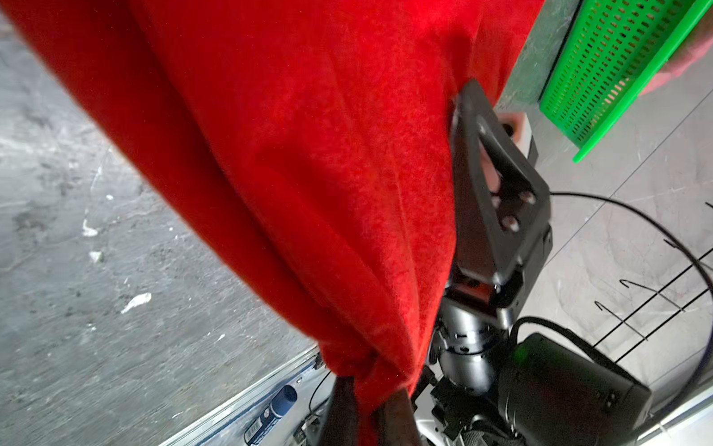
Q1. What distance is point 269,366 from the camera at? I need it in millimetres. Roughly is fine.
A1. 346

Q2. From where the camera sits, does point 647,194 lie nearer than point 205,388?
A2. No.

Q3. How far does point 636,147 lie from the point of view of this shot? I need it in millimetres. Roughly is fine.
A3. 516

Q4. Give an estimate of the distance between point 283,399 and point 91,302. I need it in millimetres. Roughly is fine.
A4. 337

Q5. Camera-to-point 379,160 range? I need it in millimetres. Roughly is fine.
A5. 89

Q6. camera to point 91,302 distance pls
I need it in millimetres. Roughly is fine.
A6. 134

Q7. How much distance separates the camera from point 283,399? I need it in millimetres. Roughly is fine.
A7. 414

